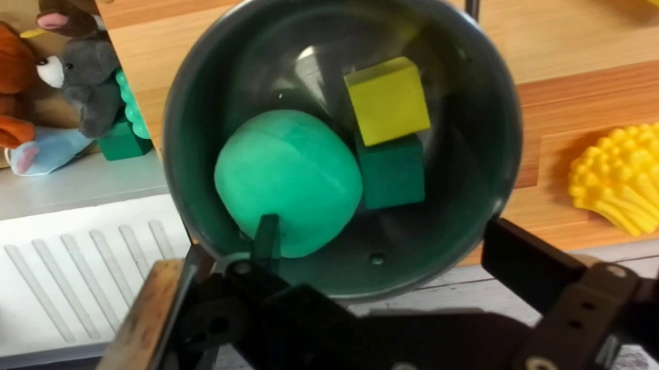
> If the dark green block @ x=389, y=160 were spun around to face directly toward the green plush @ x=287, y=168, which side of the picture would it be facing, left or right?
left
> Is it wrong to say the yellow block @ x=385, y=89 isn't to the right of the ridged yellow toy @ x=614, y=175?
no
> After a left-right flip of the image, is the dark green block @ x=389, y=160 to the left or right of the green plush @ x=287, y=168?
left
> A tool is carried from the ridged yellow toy @ x=614, y=175 straight over to the yellow block @ x=385, y=89. Does it head left or right in the picture?
left
> Pushing a blind up over this picture from the bottom, which disappears first: the yellow block @ x=385, y=89 or the green plush @ x=287, y=168?
the green plush
